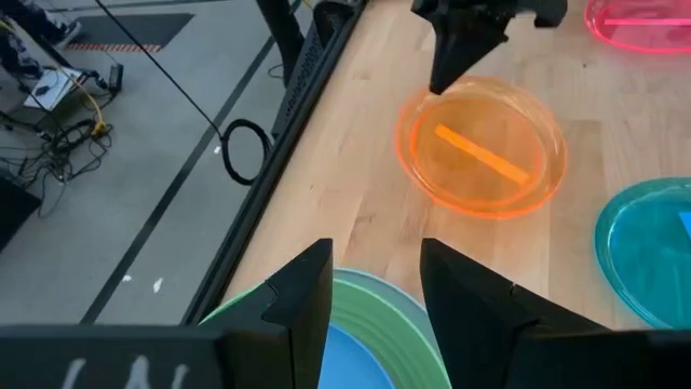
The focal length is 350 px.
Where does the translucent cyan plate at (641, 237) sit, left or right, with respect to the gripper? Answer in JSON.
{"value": "right"}
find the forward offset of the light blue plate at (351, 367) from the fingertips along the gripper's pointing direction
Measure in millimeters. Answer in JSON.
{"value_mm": 105}
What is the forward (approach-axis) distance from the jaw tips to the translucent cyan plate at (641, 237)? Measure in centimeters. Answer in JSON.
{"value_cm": 17.7}
